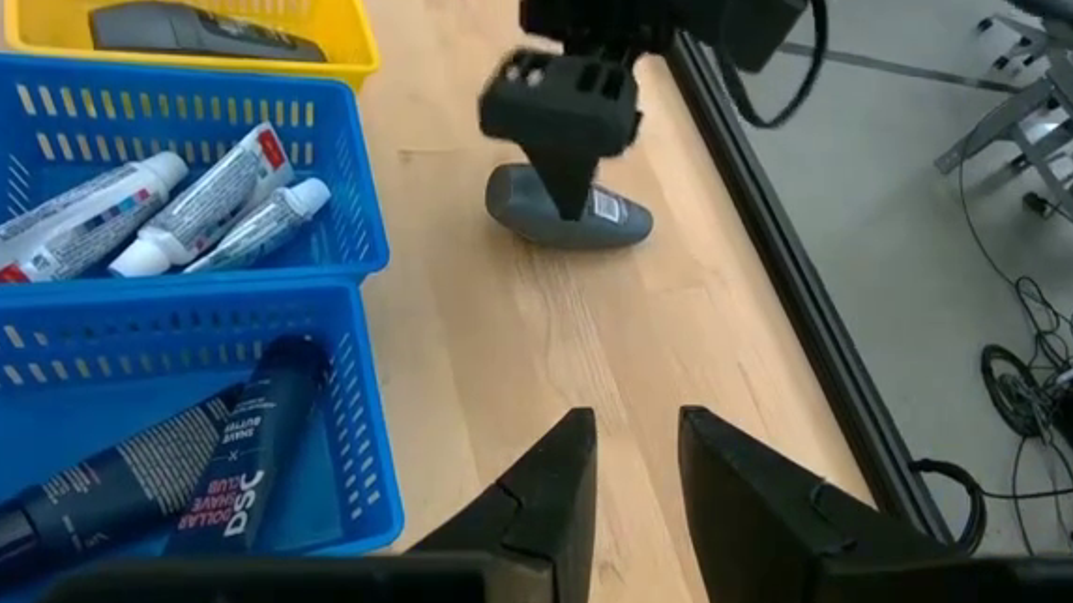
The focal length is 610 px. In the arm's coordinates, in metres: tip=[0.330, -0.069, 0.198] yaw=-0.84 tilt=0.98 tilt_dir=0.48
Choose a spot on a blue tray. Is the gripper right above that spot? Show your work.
Blue tray: pixel (96, 362)
Spot straight below the gripper: (439, 595)
Gap right in the image ≈ -0.153 m
Gap up in the image ≈ 0.074 m
Image right, in the arm's axes = (cos(yaw), sin(yaw)) = (cos(-0.84), sin(-0.84)) = (0.667, -0.745)
Image up, in the arm's axes = (-sin(yaw), cos(yaw)) = (0.745, 0.667)
Move = gap right × image right + gap up × image up = -0.153 × (0.667, -0.745) + 0.074 × (0.745, 0.667) = (-0.047, 0.163) m
Target = tip + move = (0.330, -0.069) + (-0.047, 0.163) = (0.283, 0.094) m
Distance to move = √((-0.047)² + 0.163²) = 0.170 m
Lined up (within 0.02 m)? 0.170 ≥ 0.02, so no
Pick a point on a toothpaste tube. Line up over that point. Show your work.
Toothpaste tube: pixel (191, 223)
Spot straight below the gripper: (439, 595)
Gap right in the image ≈ -0.140 m
Gap up in the image ≈ 0.145 m
Image right, in the arm's axes = (cos(yaw), sin(yaw)) = (cos(-0.84), sin(-0.84)) = (0.667, -0.745)
Image up, in the arm's axes = (-sin(yaw), cos(yaw)) = (0.745, 0.667)
Move = gap right × image right + gap up × image up = -0.140 × (0.667, -0.745) + 0.145 × (0.745, 0.667) = (0.015, 0.201) m
Target = tip + move = (0.330, -0.069) + (0.015, 0.201) = (0.345, 0.132) m
Distance to move = √(0.015² + 0.201²) = 0.202 m
Already lined up (within 0.02 m)? 0.202 ≥ 0.02, so no
